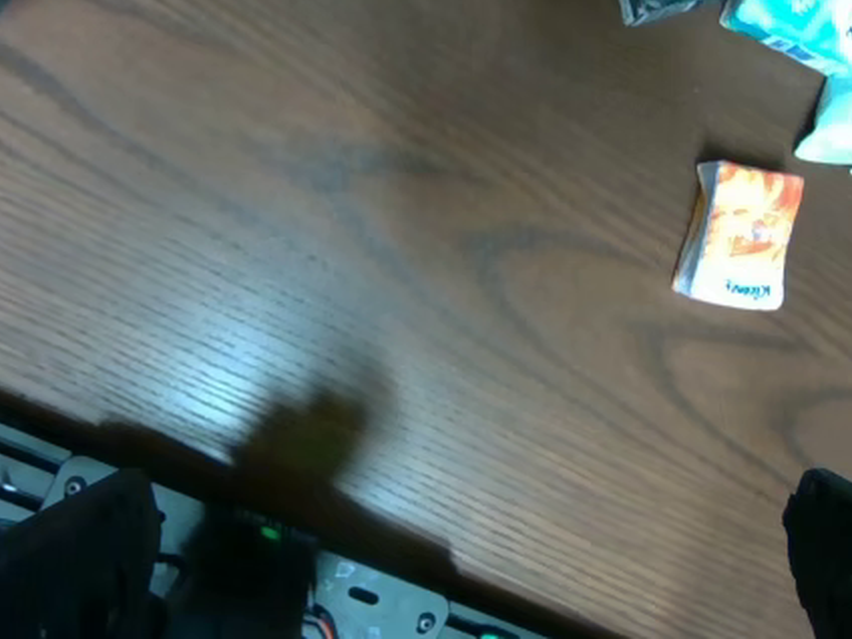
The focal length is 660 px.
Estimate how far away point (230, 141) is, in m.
0.323
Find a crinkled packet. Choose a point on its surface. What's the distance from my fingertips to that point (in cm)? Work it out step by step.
Where the fingertips would meet: pixel (460, 510), depth ≈ 9.5 cm
Crinkled packet: pixel (750, 197), depth ≈ 33.6 cm
Ahead = object depth - fingertip depth = 33.6 - 9.5 = 24.1 cm
Right of the fingertips ≈ 14.8 cm
Down from the fingertips ≈ -7.6 cm
Total distance = √(ahead² + right² + down²) = √(24.1² + 14.8² + (-7.6)²) = 29.3 cm
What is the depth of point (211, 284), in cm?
32.7
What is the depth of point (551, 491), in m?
0.365
